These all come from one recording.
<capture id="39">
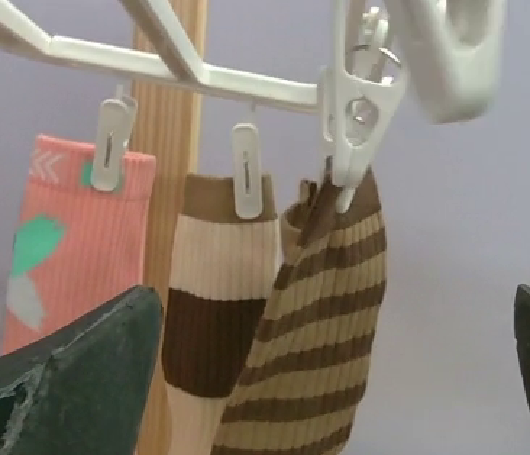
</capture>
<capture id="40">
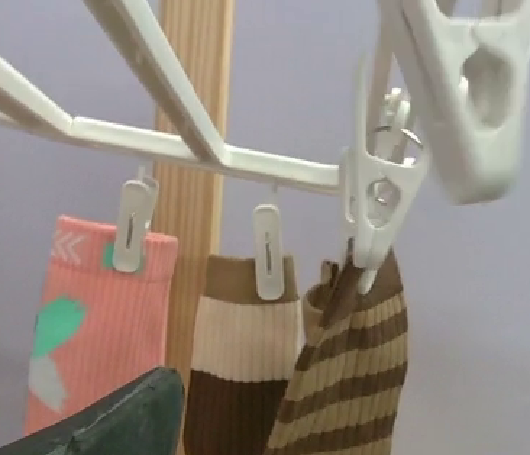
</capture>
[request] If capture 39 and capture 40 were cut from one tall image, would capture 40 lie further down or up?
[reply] up
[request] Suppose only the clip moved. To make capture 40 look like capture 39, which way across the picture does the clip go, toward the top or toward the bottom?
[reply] toward the top
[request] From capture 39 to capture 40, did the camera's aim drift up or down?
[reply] up
